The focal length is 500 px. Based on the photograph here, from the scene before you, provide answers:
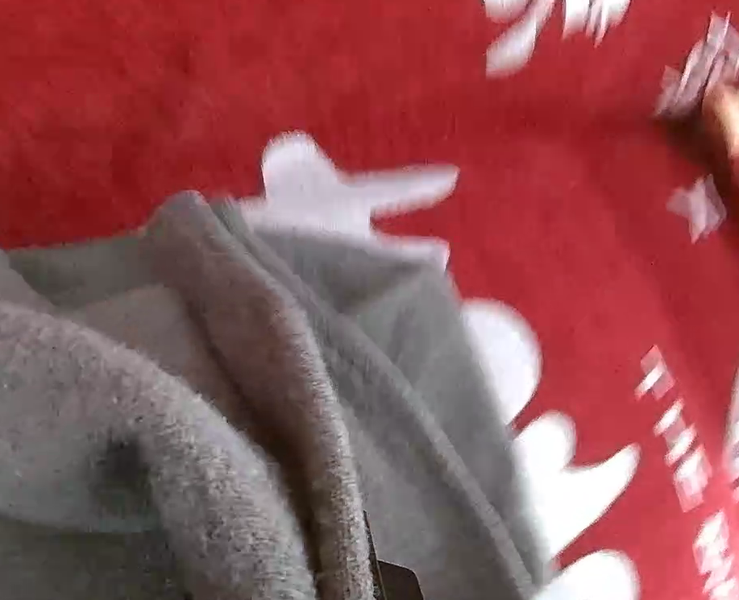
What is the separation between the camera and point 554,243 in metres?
0.300

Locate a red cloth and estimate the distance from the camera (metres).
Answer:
(63, 51), 0.108 metres

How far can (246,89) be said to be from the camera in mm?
171

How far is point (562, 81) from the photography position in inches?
11.11

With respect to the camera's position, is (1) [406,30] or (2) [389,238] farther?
(2) [389,238]

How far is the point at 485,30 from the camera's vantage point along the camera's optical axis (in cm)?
20.4

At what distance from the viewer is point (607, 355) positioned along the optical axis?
273 millimetres

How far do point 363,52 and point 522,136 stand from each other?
183 mm

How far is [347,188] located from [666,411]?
0.239 m

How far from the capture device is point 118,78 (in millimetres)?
130

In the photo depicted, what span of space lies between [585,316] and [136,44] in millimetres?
264

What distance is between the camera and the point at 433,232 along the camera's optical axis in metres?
0.259

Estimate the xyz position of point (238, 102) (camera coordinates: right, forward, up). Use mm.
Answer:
(-47, 176, 78)

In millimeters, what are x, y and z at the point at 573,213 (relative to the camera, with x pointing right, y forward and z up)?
(144, 328, 65)

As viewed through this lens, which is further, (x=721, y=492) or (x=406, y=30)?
(x=721, y=492)

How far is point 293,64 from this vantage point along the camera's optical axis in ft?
0.560

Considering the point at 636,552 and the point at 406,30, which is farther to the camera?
the point at 636,552

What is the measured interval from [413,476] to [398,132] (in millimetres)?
180
